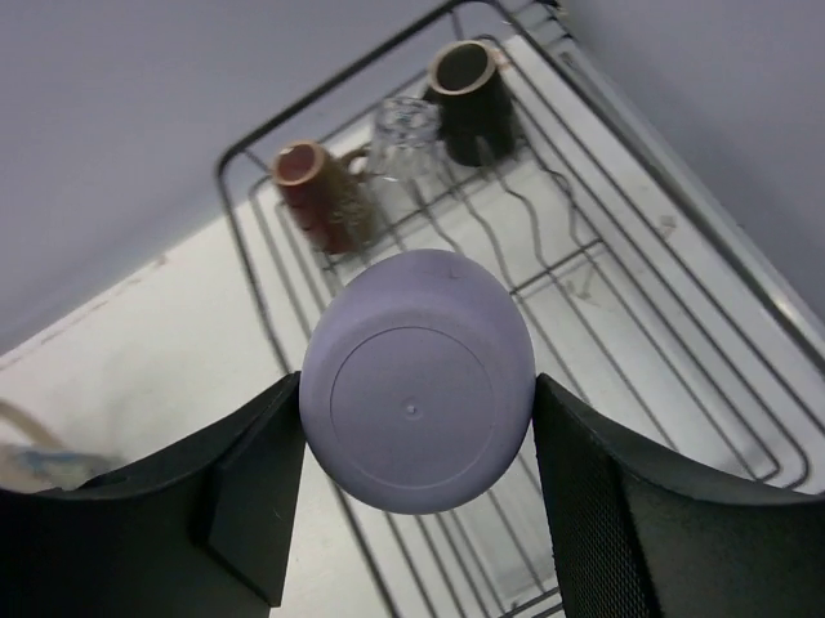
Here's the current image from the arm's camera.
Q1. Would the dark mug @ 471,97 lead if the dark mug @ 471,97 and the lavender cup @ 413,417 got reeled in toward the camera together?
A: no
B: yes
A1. A

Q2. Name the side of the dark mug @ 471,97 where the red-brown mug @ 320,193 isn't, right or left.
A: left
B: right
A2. B

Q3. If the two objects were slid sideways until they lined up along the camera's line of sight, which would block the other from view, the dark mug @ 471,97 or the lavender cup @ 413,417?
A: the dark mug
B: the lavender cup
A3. B

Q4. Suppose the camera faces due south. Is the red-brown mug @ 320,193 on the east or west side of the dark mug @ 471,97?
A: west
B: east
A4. B

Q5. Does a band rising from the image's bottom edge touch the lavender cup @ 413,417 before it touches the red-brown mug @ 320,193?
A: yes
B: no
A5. A

